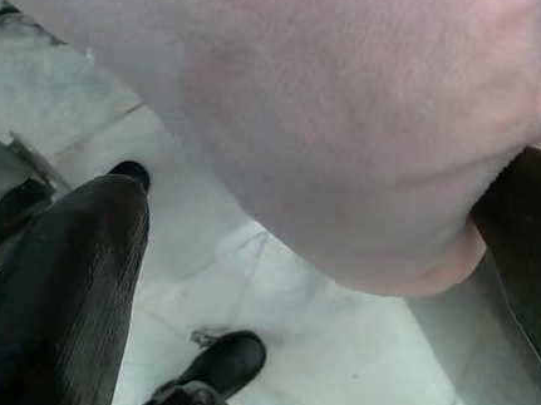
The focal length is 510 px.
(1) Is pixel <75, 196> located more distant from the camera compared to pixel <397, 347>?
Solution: No.
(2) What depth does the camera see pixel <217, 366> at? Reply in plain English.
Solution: That's 61.5 centimetres.
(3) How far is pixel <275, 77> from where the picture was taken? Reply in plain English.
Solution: Around 6.9 centimetres.
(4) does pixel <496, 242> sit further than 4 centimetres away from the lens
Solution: Yes.
